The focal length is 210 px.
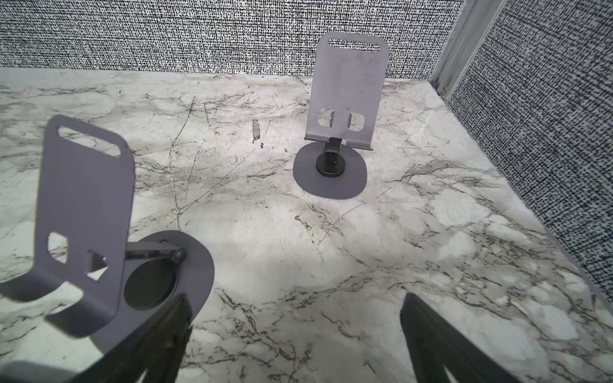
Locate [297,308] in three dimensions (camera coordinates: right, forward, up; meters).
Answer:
(-0.001, 0.156, -0.083)

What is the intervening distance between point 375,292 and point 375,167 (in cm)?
13.0

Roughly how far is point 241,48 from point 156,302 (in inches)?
13.49

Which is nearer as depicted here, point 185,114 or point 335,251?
point 335,251

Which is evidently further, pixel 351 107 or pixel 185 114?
pixel 185 114

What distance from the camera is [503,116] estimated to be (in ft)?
1.040

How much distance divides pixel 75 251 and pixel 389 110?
0.355 m

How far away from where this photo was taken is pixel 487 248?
0.189 metres

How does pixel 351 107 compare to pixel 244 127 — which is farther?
pixel 244 127

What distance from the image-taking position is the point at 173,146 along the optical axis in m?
0.256

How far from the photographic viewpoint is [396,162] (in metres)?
0.252

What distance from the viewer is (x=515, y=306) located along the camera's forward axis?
161 millimetres

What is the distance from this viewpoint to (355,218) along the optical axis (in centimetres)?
20.4

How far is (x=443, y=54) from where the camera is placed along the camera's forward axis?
35.2 centimetres

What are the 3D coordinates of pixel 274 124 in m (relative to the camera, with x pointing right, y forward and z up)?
(-0.033, 0.289, 0.077)

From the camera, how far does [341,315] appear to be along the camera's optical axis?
154 mm

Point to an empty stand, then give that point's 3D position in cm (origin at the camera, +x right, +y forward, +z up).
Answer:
[86,212], at (-10.0, 10.1, -1.2)

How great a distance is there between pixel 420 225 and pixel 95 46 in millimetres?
520
